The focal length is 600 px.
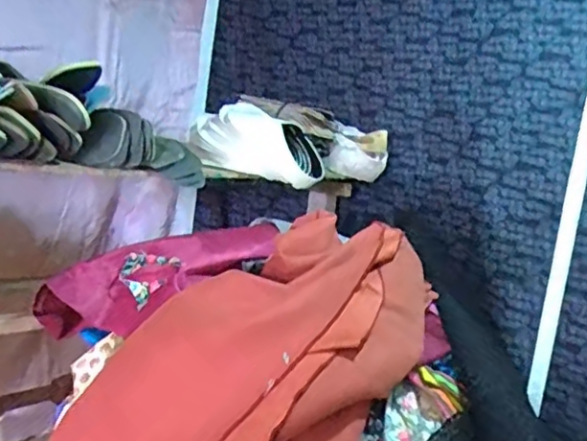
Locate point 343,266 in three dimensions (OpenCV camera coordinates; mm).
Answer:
(76, 69, 913)

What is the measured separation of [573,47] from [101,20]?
941 mm

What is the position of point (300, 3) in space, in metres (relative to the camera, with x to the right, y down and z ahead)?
(0.016, -0.530, 1.468)

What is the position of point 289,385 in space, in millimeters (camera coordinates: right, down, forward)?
(-5, 206, 750)

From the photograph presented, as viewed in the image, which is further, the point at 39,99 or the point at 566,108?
the point at 566,108

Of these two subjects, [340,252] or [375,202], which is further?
[375,202]

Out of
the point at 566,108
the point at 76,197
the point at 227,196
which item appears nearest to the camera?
the point at 566,108

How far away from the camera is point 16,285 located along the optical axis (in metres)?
1.031

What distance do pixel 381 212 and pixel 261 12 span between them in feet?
1.948

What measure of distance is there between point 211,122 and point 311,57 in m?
0.482

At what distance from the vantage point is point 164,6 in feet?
4.883

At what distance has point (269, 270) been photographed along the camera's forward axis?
2.940 feet

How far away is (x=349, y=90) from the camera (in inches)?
56.44

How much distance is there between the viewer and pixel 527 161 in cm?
114.3

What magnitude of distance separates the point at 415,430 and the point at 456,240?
19.54 inches

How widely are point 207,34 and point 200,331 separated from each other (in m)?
0.993

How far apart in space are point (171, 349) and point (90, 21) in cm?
77.5

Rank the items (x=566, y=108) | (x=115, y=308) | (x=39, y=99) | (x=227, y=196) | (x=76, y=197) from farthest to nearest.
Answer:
1. (x=227, y=196)
2. (x=76, y=197)
3. (x=566, y=108)
4. (x=115, y=308)
5. (x=39, y=99)

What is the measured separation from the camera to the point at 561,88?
1112mm

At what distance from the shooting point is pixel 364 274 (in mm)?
899

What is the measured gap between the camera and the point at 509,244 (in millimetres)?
1171

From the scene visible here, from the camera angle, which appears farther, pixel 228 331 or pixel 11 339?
pixel 11 339

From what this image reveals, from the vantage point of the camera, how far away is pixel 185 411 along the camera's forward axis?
0.760 m
